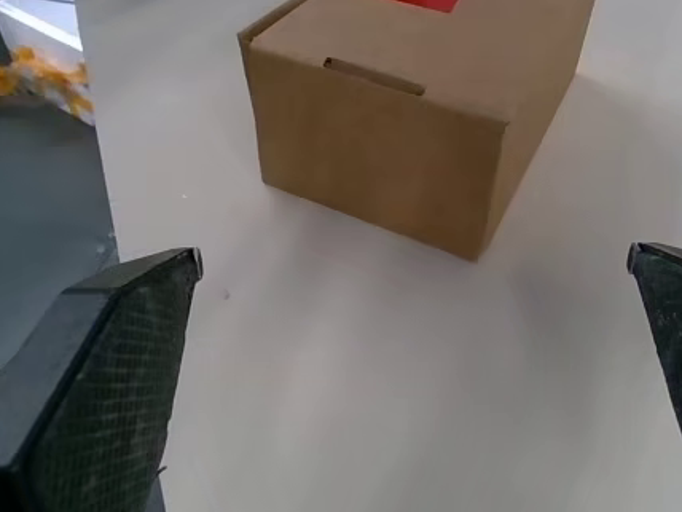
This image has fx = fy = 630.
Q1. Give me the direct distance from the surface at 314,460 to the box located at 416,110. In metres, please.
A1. 0.11 meters.

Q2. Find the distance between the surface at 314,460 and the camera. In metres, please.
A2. 0.17 meters.

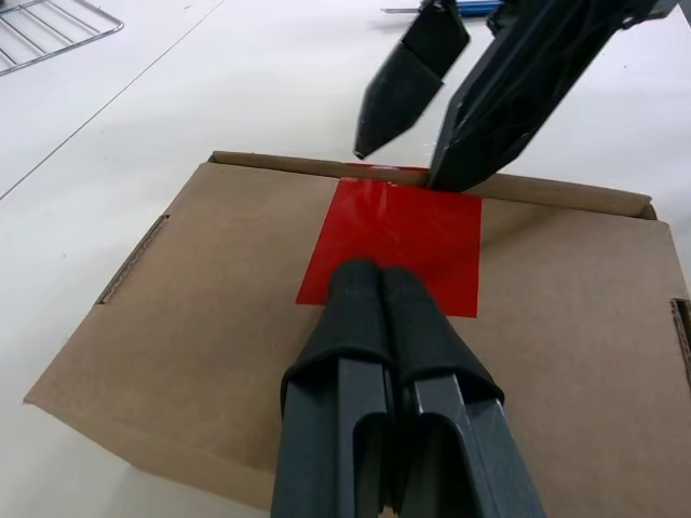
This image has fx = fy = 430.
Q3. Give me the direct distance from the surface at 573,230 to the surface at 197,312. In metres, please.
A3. 0.10 meters.

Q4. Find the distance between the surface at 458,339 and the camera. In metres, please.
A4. 0.07 meters.

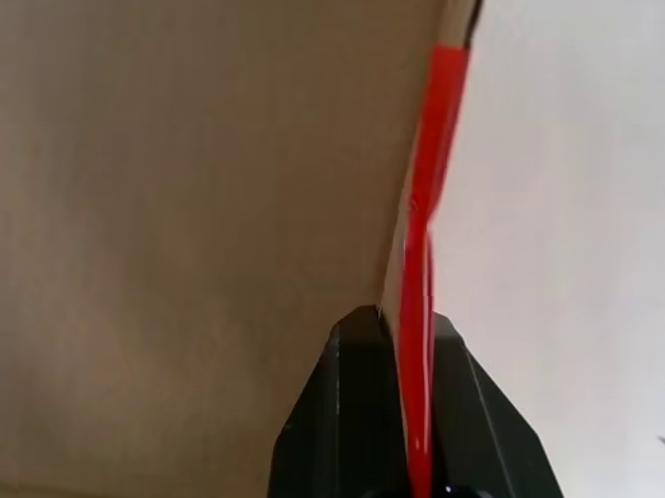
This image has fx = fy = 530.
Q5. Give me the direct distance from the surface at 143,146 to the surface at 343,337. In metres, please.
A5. 0.09 meters.

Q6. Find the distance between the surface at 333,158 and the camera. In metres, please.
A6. 0.13 meters.

